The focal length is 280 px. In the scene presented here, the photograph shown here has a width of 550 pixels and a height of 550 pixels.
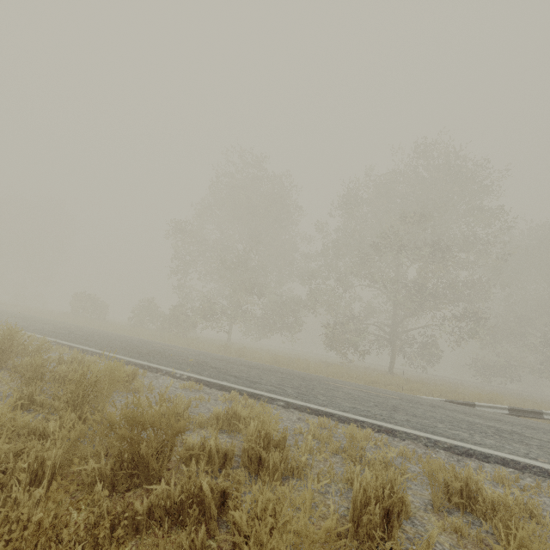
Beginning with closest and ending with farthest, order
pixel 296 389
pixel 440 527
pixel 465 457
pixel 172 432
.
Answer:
1. pixel 172 432
2. pixel 440 527
3. pixel 465 457
4. pixel 296 389

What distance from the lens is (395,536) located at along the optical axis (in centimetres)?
182

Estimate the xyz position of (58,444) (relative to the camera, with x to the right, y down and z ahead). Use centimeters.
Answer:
(-160, 126, 204)

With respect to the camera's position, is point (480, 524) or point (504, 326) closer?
point (480, 524)

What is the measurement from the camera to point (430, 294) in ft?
62.1

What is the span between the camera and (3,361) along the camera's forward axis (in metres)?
4.74

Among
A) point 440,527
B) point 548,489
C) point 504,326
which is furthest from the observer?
point 504,326

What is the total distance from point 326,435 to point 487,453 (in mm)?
2666

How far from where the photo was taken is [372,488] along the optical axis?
82.5 inches

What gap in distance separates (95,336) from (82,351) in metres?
3.70

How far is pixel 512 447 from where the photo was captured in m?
4.75

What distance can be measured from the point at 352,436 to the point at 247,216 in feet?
73.9

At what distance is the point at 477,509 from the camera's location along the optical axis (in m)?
2.59

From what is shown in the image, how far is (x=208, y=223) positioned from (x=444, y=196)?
20.9 m

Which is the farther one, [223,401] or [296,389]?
[296,389]

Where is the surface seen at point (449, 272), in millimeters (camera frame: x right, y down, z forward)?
(13526, -167, 21375)

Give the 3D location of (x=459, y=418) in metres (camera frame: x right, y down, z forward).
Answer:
(4.32, 3.36, 6.45)

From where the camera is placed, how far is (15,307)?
89.9 ft

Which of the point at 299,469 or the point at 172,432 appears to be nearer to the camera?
the point at 172,432

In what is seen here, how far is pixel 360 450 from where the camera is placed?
3355mm

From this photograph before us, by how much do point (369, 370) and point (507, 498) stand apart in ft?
67.8
